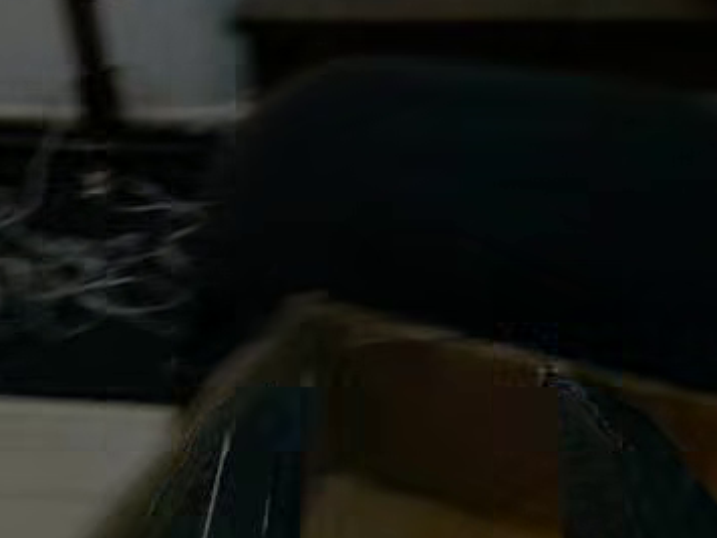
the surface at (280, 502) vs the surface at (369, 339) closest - The surface at (280, 502)
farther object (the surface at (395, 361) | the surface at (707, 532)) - The surface at (395, 361)
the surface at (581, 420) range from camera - 0.097 m
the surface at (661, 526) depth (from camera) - 0.076 m
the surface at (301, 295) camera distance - 0.583 m
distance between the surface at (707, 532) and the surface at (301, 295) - 0.513 m
